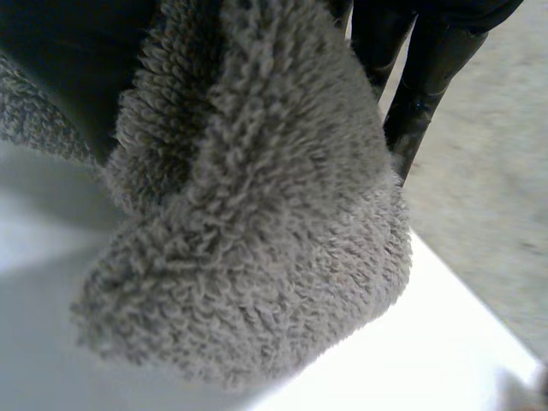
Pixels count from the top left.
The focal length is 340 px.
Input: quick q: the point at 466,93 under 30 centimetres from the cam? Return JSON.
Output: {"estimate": false}
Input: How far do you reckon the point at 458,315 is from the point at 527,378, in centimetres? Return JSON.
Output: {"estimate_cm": 11.4}
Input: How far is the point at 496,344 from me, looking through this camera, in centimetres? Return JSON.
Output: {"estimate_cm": 41.1}
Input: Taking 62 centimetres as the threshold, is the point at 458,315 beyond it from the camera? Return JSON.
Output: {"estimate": false}
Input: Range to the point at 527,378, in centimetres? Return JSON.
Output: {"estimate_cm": 39.7}
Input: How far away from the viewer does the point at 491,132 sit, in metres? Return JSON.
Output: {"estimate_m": 0.503}
